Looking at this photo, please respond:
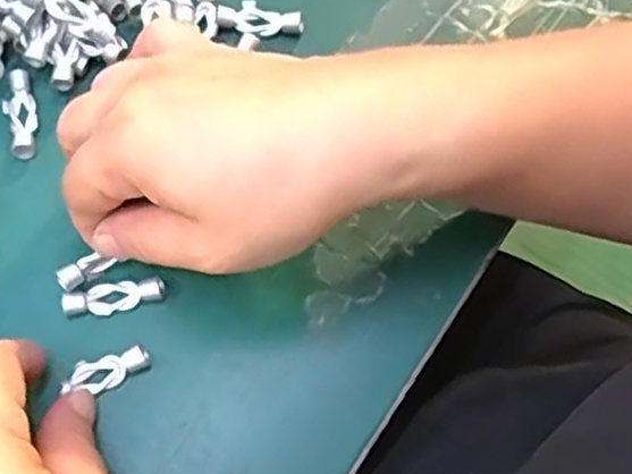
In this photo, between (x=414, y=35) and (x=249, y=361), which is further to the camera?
(x=414, y=35)

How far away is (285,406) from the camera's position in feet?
0.94

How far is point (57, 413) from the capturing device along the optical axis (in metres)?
0.25

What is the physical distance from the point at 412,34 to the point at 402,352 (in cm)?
14.4

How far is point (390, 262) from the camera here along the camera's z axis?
1.020 ft

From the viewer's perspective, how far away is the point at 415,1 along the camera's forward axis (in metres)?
0.36

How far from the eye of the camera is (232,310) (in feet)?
0.97

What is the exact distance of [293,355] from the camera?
293 mm

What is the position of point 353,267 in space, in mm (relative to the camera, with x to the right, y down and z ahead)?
(14, 12, 307)

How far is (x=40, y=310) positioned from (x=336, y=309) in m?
0.11

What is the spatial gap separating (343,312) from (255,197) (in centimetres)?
8.7

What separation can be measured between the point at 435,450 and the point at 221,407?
88 millimetres

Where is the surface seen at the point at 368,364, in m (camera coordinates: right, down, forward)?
(0.019, 0.048, 0.294)

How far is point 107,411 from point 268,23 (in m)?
0.18

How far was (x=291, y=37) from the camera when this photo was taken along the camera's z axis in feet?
1.13

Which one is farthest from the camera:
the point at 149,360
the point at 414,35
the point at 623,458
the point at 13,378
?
the point at 414,35

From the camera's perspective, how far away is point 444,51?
0.846 feet

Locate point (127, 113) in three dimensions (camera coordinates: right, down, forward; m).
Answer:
(-0.056, -0.036, 0.230)

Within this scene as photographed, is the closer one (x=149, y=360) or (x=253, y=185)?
(x=253, y=185)

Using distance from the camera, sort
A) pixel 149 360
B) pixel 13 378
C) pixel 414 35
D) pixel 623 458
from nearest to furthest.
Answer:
pixel 623 458
pixel 13 378
pixel 149 360
pixel 414 35

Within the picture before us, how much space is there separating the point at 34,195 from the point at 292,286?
0.354 feet

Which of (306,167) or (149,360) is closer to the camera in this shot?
(306,167)

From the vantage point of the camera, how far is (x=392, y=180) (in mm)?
235
